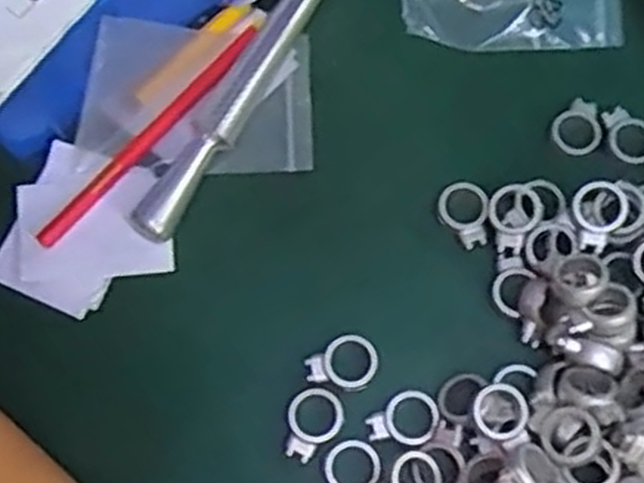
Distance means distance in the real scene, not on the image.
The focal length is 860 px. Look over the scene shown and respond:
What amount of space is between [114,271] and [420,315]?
0.156 metres

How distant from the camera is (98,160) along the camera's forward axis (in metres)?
0.464

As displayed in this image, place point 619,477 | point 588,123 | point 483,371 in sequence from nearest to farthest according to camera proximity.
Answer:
point 619,477 < point 483,371 < point 588,123

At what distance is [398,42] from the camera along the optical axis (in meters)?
0.480

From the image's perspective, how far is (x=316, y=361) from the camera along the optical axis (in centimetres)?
41.8

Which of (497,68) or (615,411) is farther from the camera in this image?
(497,68)

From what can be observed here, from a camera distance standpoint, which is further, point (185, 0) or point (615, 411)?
point (185, 0)

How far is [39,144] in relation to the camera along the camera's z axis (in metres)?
0.470

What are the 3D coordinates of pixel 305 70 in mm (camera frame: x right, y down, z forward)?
(-9, -94, 478)

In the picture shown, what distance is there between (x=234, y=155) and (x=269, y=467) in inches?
6.45

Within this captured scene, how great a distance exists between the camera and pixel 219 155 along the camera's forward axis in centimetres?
46.0

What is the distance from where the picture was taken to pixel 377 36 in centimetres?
47.9

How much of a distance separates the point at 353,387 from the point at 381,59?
0.603 feet

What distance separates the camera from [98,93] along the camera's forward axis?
0.459m

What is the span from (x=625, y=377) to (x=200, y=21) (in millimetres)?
299

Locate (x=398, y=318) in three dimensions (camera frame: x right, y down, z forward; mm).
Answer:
(38, 38, 428)

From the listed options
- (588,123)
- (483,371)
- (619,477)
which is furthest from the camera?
(588,123)

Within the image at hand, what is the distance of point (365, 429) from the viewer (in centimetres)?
40.9

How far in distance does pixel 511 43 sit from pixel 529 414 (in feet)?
0.695

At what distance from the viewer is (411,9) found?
1.585 ft

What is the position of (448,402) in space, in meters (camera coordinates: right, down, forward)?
(0.061, 0.078, 0.413)

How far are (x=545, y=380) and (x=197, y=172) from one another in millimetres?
205

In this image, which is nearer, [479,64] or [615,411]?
[615,411]
